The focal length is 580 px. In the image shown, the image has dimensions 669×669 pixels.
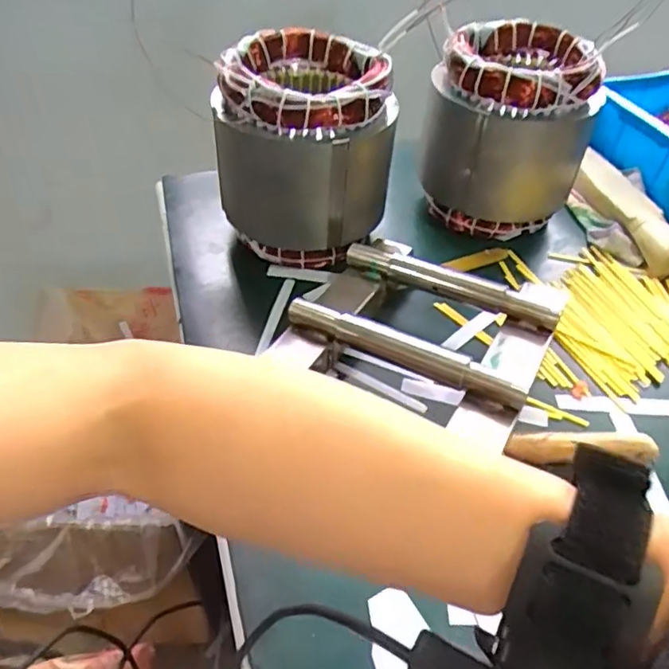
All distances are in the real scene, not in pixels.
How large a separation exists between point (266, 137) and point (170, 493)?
0.334 metres

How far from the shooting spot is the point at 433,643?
198 mm

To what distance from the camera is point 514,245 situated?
1.951 feet

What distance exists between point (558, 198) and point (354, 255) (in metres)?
0.234

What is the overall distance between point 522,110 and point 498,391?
0.273 metres

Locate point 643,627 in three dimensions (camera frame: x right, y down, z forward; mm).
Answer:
(83, 79, 157)

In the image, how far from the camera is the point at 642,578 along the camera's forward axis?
15.8 cm

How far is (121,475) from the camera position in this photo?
8.05 inches

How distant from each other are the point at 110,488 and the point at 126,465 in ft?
0.039

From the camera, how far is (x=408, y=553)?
0.196 m

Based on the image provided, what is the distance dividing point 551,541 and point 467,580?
0.036m

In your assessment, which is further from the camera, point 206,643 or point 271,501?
point 206,643

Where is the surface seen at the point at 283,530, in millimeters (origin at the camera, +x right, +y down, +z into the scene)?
(-19, 71, 210)

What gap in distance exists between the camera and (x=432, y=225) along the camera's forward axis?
617 mm

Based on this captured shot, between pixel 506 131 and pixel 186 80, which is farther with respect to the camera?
pixel 506 131

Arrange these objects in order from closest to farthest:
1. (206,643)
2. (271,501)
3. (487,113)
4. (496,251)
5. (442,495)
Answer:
(442,495), (271,501), (487,113), (496,251), (206,643)

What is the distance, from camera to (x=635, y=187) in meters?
0.631

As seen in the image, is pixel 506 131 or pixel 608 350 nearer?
pixel 608 350

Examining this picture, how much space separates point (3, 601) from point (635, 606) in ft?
2.241

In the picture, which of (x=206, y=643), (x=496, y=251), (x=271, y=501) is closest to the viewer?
(x=271, y=501)

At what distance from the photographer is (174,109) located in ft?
1.746

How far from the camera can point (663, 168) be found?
605mm

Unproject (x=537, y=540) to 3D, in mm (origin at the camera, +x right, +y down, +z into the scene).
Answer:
(59, 60, 169)
